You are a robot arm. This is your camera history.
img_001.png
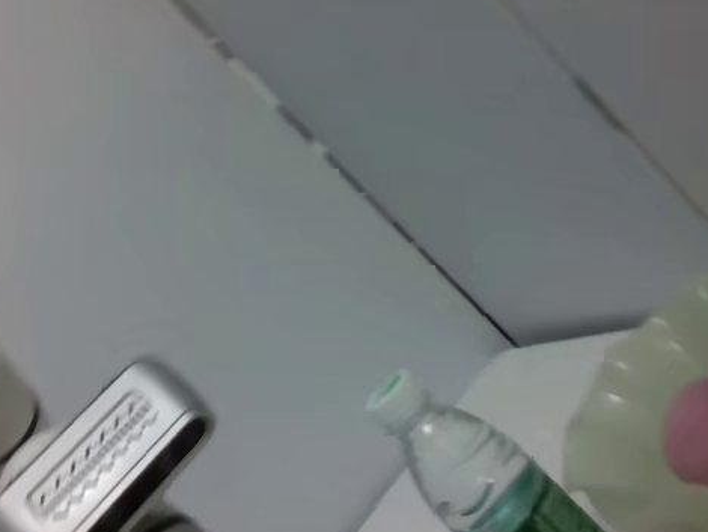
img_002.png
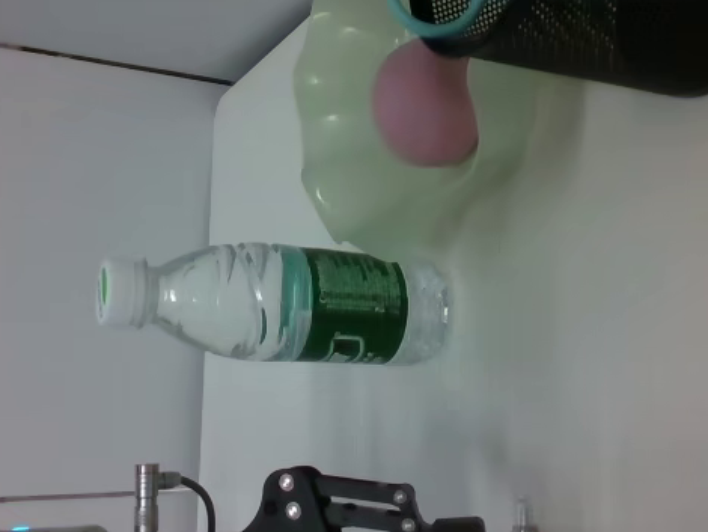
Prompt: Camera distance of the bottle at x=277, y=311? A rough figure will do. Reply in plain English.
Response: 0.44 meters.

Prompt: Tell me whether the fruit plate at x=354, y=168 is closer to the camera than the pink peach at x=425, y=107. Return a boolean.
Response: false

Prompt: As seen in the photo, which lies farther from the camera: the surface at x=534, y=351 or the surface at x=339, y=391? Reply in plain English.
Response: The farther one is the surface at x=339, y=391.

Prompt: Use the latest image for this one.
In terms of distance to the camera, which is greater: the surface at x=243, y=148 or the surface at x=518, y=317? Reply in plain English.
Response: My answer is the surface at x=243, y=148.

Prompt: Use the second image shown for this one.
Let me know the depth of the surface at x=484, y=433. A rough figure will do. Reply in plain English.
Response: The surface at x=484, y=433 sits about 0.45 meters away.

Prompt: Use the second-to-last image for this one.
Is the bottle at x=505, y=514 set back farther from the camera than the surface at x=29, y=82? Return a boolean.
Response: false

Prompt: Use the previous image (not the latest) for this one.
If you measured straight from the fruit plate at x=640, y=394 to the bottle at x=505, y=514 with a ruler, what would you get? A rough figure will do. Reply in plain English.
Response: roughly 0.16 meters

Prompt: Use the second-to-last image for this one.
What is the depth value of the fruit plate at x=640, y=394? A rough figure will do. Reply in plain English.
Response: Depth: 0.60 meters.

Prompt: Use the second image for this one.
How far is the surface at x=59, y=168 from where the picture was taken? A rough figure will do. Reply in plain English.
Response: 0.84 meters from the camera.

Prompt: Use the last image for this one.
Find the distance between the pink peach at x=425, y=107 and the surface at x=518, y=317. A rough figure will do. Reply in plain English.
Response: Just about 0.11 meters.

